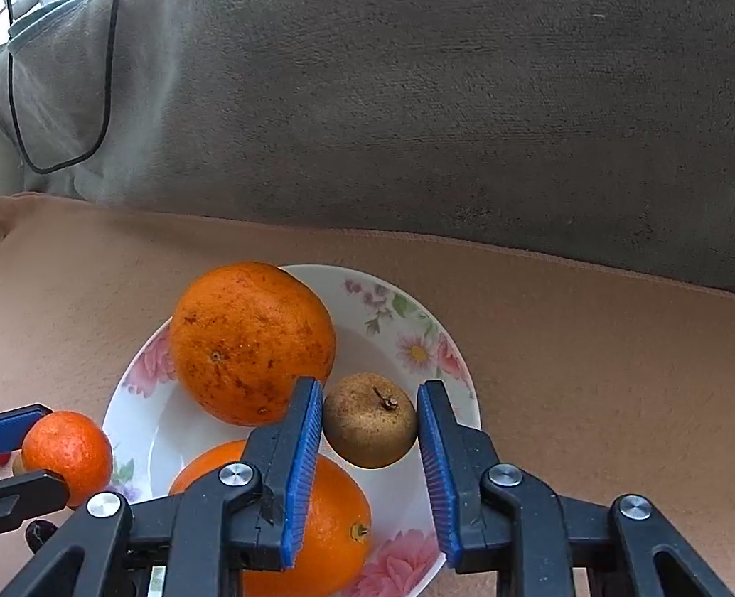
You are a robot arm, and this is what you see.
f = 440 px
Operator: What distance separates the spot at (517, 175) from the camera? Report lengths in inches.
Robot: Estimated at 6.8 in.
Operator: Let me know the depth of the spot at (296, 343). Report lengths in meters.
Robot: 0.166 m or so.
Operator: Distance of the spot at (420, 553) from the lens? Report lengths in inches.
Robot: The depth is 5.3 in.
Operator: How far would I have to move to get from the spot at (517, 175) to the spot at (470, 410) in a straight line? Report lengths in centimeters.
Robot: 9.8 cm
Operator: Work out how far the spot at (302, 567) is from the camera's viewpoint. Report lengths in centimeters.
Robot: The depth is 11.4 cm.
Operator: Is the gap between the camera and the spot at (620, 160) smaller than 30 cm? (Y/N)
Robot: Y
